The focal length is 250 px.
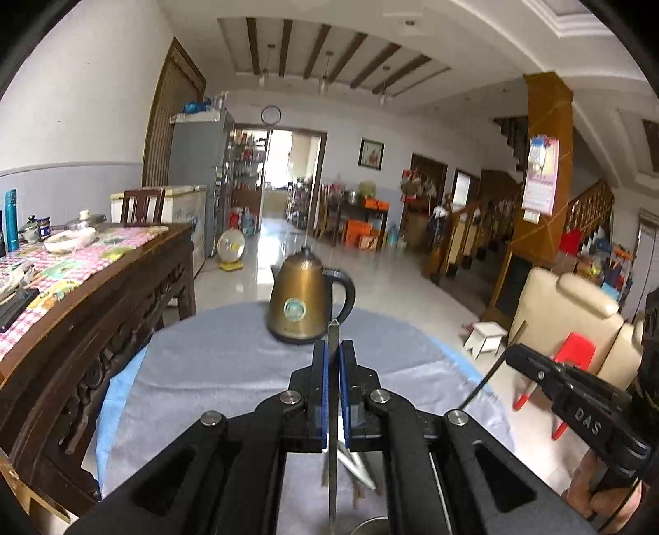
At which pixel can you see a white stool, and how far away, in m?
[487, 334], 1.587 m

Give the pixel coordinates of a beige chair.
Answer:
[576,304]

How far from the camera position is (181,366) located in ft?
1.51

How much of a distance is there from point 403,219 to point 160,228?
16.264 feet

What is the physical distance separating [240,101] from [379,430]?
505.0cm

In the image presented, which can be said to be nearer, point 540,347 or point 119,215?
point 119,215

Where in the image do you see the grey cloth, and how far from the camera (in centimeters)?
[214, 362], 49.9 centimeters

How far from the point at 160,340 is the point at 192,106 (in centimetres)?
282.4

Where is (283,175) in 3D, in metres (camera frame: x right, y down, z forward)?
(-0.888, -2.116, 4.629)

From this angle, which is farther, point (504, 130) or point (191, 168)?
point (504, 130)

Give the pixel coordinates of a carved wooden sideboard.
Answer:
(103,296)

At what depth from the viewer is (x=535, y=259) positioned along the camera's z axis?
1639mm

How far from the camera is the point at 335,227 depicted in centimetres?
438.3

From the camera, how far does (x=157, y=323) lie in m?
0.64

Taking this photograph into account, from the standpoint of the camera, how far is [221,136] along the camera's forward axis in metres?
2.34

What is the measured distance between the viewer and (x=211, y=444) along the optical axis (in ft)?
0.17

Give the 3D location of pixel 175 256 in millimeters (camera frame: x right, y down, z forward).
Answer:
(-515, -89, 733)

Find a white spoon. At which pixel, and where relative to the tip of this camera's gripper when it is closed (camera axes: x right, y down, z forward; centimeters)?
[354, 465], offset (4.1, 25.8, 19.7)

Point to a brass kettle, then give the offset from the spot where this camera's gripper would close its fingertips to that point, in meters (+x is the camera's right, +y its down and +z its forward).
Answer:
(302, 304), offset (-0.061, 0.017, 0.466)

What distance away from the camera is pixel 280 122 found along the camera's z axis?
387.6 cm

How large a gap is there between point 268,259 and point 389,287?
148.8 cm

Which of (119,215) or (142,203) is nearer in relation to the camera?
(142,203)

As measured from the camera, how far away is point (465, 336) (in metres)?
1.97
